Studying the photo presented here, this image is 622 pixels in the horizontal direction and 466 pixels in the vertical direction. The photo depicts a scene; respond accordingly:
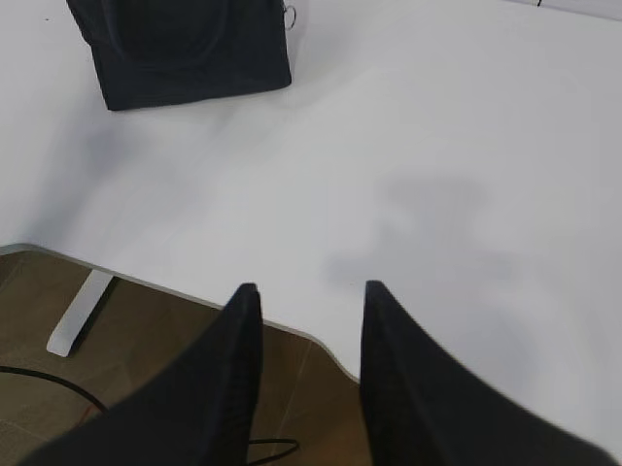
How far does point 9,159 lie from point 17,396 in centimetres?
88.2

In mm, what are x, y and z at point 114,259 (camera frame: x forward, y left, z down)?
(505, 210, 47)

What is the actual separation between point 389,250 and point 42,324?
117.2 cm

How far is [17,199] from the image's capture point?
553 millimetres

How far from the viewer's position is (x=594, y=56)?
0.653 meters

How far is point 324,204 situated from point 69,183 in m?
0.300

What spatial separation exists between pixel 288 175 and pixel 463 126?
0.226 m

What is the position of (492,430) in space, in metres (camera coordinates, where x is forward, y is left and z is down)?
(0.062, -0.023, 0.028)

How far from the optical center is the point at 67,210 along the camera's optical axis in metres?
0.543

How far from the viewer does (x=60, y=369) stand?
123.7 centimetres

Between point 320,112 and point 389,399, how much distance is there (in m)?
0.554

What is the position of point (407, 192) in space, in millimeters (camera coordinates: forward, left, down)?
(541, -107, -26)

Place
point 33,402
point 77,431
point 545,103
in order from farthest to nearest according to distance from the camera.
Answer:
1. point 33,402
2. point 545,103
3. point 77,431

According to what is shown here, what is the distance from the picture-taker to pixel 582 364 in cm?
43.0

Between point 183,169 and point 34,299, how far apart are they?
1.035 m

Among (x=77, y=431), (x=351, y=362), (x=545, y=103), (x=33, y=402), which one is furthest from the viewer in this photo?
(x=33, y=402)

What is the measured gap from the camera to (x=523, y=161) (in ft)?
1.837

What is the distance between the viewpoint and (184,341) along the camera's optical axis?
1.270 m

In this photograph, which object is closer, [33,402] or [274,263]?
[274,263]

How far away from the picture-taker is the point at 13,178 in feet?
1.872

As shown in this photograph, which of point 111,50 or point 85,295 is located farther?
point 85,295

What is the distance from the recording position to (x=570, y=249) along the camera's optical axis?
0.495 m
